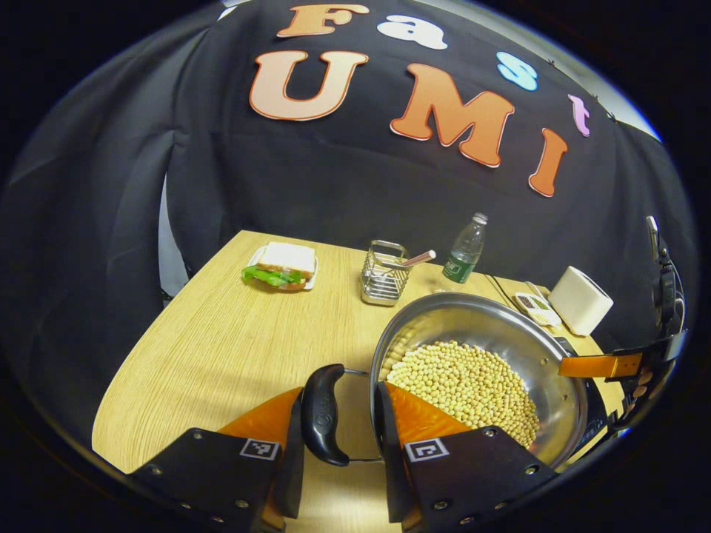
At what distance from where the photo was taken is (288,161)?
59.6 centimetres

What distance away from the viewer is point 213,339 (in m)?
0.272

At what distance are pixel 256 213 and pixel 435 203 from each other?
0.563m

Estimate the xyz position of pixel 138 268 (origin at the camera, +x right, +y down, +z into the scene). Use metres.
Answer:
(-0.612, 0.001, 0.459)

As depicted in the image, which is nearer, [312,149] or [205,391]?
[205,391]

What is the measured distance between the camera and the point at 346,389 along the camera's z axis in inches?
10.08

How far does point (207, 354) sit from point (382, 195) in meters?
0.624

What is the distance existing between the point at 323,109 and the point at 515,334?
700 millimetres

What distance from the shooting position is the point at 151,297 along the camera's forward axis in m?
0.528

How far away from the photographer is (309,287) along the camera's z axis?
43.3 centimetres

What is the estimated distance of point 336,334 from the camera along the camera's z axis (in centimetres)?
35.4

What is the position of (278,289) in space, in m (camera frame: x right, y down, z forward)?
(-0.141, 0.047, 0.418)

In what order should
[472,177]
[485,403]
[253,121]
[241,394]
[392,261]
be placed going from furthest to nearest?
[472,177]
[253,121]
[392,261]
[241,394]
[485,403]

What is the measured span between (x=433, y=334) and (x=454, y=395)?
8.4 centimetres

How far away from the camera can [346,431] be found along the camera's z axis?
0.197m

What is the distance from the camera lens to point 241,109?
481mm

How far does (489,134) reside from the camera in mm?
531

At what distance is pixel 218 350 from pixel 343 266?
0.359 m

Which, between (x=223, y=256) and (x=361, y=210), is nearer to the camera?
(x=223, y=256)

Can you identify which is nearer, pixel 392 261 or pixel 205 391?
pixel 205 391

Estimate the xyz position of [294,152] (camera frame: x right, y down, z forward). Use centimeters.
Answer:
(-16.6, -36.8, 58.0)

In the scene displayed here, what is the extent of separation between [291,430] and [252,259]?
43.3cm

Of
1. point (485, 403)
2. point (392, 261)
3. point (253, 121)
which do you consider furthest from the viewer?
point (253, 121)
